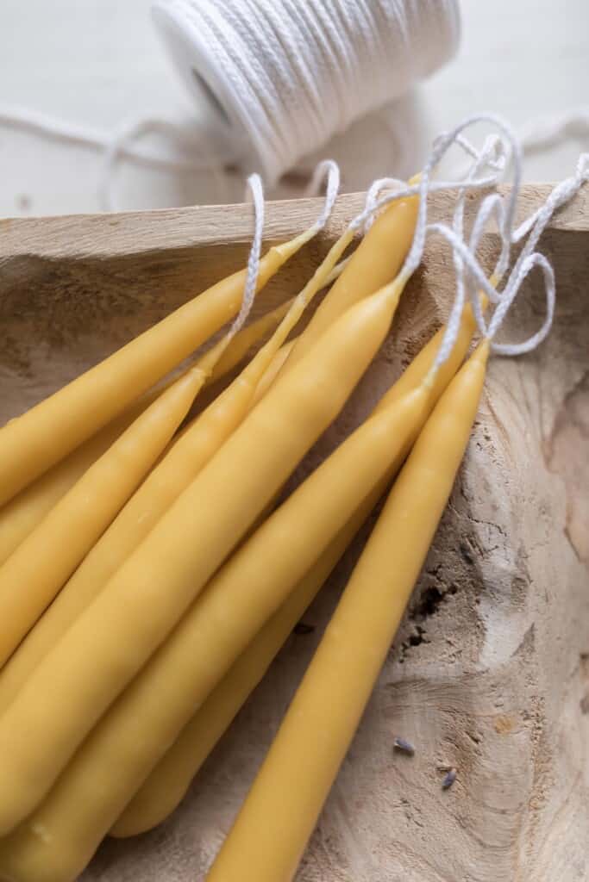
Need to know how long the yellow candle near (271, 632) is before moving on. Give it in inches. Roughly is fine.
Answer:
The real-world length of the yellow candle near (271, 632) comes to approximately 8 inches.
